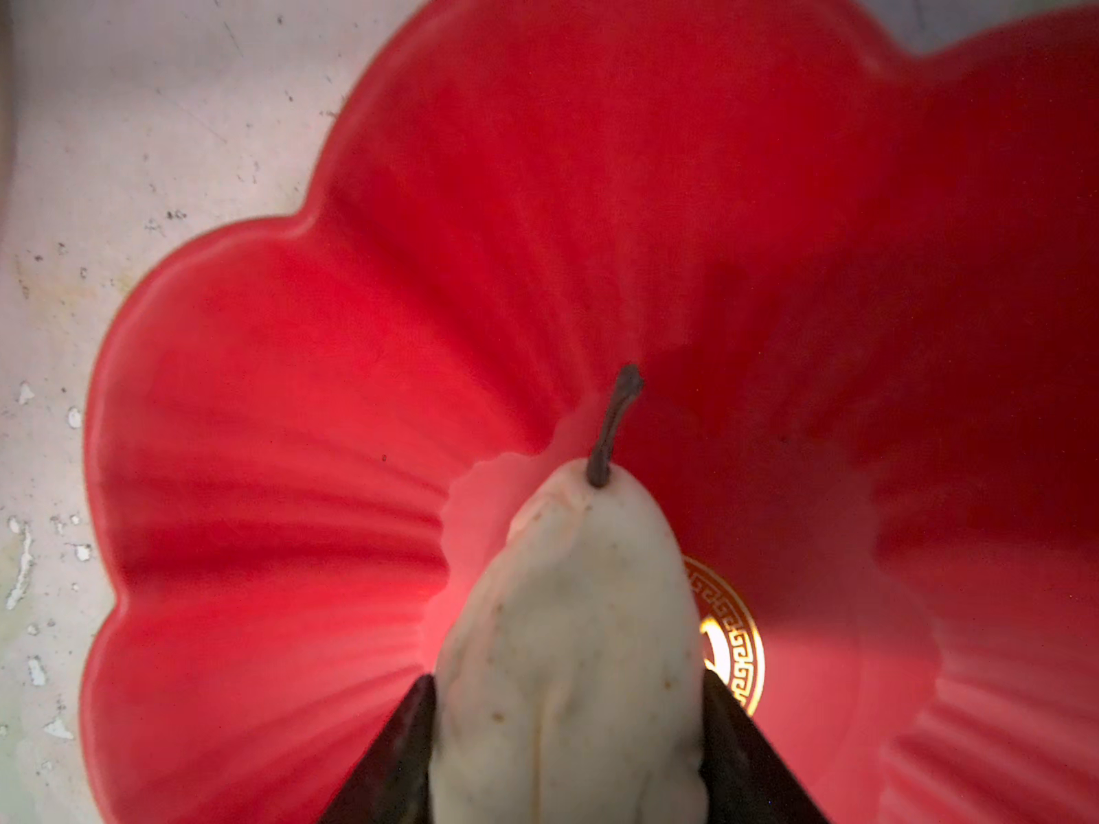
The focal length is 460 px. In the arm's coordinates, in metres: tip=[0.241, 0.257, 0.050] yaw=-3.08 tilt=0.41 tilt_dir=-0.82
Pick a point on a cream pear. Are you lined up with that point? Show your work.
Cream pear: at (575, 627)
Going straight down, the gripper lands at: (556, 696)
Error right in the picture ≈ 0.006 m
Error up in the picture ≈ 0.023 m
Picture right, in the arm's axes = (cos(yaw), sin(yaw)) = (cos(-3.08), sin(-3.08)) = (-0.998, -0.062)
Picture up, in the arm's axes = (-sin(yaw), cos(yaw)) = (0.062, -0.998)
Move = error right × picture right + error up × picture up = 0.006 × (-0.998, -0.062) + 0.023 × (0.062, -0.998) = (-0.005, -0.023) m
Goal = tip + move = (0.241, 0.257) + (-0.005, -0.023) = (0.236, 0.234) m
Length of the move = √((-0.005)² + (-0.023)²) = 0.024 m
Lined up (within 0.02 m)? 0.024 ≥ 0.02, so no
